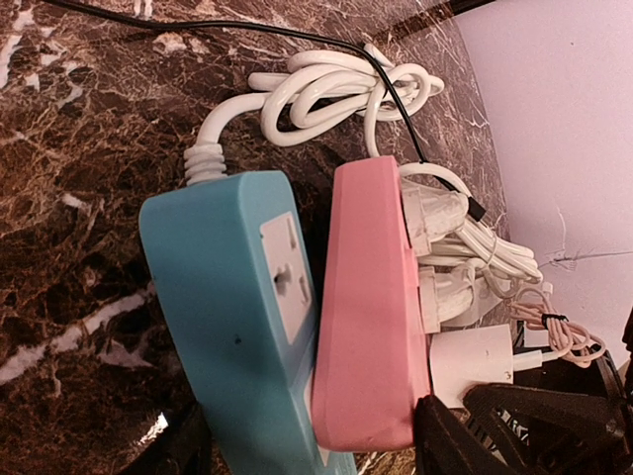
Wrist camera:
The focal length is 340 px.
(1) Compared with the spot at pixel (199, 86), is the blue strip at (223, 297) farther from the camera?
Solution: no
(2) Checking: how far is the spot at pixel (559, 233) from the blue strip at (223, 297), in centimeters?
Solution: That's roughly 70.7 centimeters.
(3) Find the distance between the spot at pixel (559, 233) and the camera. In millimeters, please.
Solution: Depth: 553 millimeters.
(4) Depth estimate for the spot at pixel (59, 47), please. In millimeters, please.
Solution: About 90 millimeters from the camera.
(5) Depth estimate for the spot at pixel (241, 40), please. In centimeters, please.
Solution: Roughly 15.6 centimeters.
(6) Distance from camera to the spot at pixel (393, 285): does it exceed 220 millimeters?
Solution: no
